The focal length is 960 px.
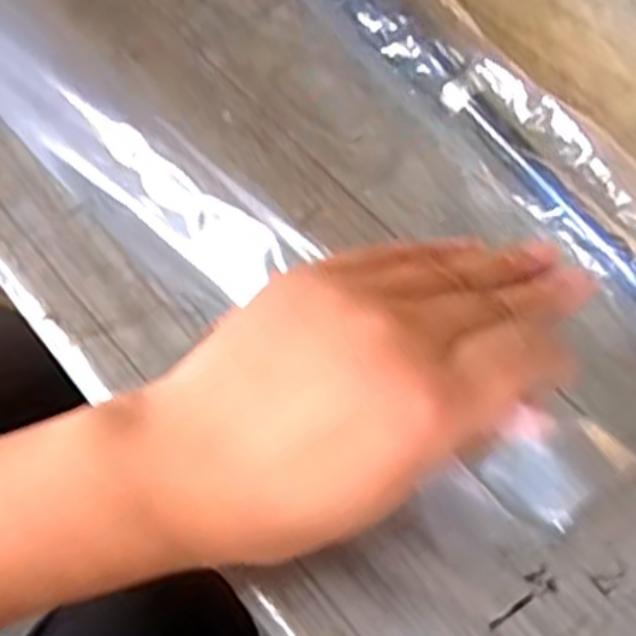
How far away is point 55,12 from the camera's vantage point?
1.526 feet

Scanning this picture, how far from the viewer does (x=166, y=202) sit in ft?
1.165

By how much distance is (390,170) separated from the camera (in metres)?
0.416

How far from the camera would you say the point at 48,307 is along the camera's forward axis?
37.4 centimetres

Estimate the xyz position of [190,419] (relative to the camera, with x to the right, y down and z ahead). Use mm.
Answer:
(-36, 29, 268)

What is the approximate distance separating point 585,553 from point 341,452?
0.380ft

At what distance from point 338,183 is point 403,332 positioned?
15.9 cm

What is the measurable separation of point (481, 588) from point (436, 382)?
0.094 m

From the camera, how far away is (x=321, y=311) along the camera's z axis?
0.274 meters

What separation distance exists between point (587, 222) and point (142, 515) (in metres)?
0.196

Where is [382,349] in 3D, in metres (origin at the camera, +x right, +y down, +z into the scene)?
(0.017, 0.009, 0.263)

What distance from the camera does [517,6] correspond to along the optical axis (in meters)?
0.473

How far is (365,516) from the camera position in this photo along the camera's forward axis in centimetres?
26.7

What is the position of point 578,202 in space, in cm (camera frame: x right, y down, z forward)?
(9.5, -4.1, 36.5)

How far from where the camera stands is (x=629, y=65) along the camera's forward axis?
45.4 cm

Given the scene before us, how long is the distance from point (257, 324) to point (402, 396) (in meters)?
0.050

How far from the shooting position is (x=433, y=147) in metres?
0.423
